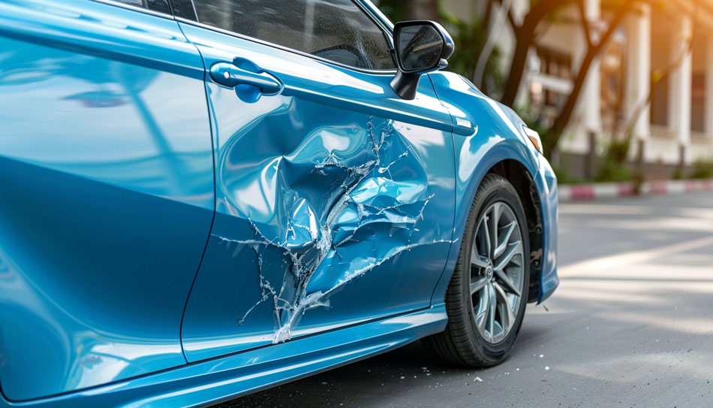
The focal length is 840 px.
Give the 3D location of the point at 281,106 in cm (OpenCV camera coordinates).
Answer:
(-21, -27, 232)

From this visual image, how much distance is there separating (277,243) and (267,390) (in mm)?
1021

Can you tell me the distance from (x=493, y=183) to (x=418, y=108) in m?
0.62

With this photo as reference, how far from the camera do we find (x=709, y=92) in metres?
40.1

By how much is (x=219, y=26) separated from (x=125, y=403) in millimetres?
1034

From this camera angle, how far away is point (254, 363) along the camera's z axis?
89.8 inches

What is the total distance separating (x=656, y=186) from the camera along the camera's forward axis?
22.5 metres

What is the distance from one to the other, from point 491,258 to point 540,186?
50cm

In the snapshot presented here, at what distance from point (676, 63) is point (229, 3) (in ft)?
86.6

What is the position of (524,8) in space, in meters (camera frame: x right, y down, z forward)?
(4.39, -5.09, 21.86)

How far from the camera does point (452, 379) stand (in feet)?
10.8

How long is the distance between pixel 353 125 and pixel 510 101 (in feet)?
45.7

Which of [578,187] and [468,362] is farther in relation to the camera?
[578,187]

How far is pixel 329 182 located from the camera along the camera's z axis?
2.51m

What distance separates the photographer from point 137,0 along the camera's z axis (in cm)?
210

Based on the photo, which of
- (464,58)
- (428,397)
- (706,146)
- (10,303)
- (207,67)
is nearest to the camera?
(10,303)

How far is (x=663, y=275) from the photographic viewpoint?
6133 millimetres

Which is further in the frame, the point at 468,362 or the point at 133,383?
the point at 468,362

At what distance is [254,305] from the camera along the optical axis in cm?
230

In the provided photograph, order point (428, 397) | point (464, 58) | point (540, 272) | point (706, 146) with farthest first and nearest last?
1. point (706, 146)
2. point (464, 58)
3. point (540, 272)
4. point (428, 397)

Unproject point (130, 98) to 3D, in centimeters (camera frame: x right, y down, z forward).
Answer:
(-52, -24, 192)

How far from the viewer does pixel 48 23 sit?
1.79 meters

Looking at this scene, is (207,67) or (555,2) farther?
(555,2)
